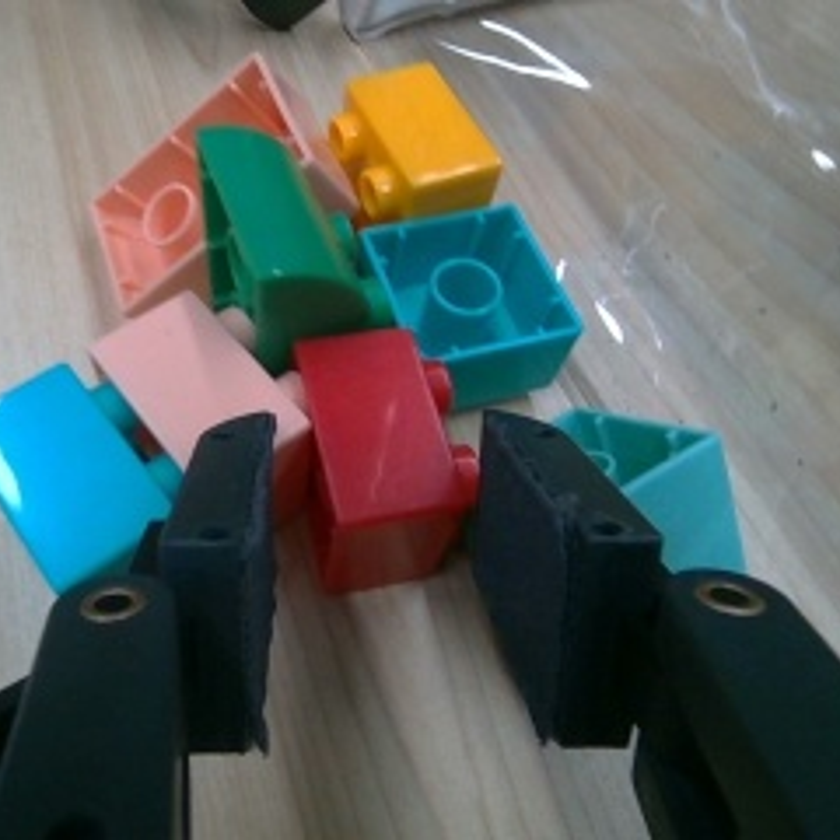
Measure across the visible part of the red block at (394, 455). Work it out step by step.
True size ≈ 1.8 cm
Endpoints: (319, 465), (458, 448)
Size in the image = sqrt((458 - 319)^2 + (465 - 448)^2) = 140 px
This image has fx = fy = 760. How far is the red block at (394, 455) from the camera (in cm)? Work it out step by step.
Distance = focal length * true size / size in the image = 760 * 1.8 / 140 = 9.8 cm
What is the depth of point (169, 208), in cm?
15.4
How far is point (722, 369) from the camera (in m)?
0.157
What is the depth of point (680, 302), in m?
0.165
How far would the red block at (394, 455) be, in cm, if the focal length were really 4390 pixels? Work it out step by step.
Distance = focal length * true size / size in the image = 4390 * 1.8 / 140 = 56.4 cm
